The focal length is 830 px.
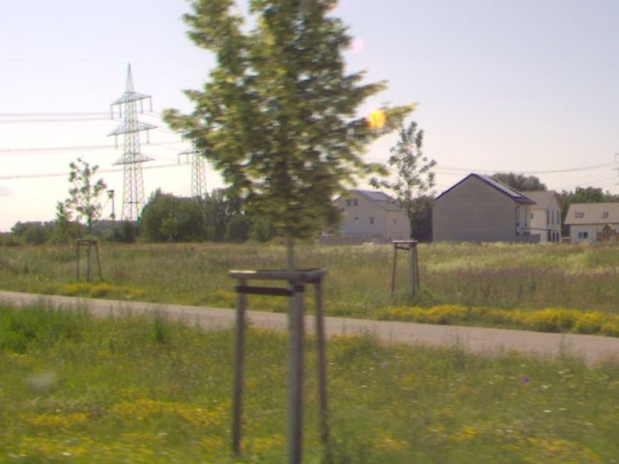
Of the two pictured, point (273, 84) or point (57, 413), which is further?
point (57, 413)

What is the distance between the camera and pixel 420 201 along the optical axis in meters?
22.6

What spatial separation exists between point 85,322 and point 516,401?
454 inches

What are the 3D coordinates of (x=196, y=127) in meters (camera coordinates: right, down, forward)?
(-0.89, -0.82, 7.12)

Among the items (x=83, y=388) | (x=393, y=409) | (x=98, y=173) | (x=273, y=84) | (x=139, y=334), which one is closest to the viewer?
(x=273, y=84)

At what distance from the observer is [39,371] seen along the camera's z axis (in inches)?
564

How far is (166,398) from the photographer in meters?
11.5

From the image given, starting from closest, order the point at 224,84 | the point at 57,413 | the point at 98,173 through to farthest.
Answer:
the point at 224,84
the point at 57,413
the point at 98,173

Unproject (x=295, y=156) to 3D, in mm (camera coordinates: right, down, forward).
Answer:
(-87, -566, 6590)

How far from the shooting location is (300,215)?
20.6 ft

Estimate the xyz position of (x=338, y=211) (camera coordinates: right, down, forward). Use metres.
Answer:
(0.22, -0.14, 6.06)

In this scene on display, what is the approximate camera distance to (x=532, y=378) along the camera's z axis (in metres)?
11.5

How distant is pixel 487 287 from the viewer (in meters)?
24.6

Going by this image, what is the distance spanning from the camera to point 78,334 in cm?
1808

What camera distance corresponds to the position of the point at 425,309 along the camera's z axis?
20599 mm

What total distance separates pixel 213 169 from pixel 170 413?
11.4ft

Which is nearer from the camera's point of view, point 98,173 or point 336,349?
point 336,349

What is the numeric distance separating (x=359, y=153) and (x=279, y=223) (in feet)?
2.80

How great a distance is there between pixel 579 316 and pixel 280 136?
1239 centimetres

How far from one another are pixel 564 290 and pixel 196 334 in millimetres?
11383

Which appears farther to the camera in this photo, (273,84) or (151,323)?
(151,323)

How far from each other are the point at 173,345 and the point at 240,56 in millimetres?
9246

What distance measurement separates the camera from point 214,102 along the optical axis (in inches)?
280
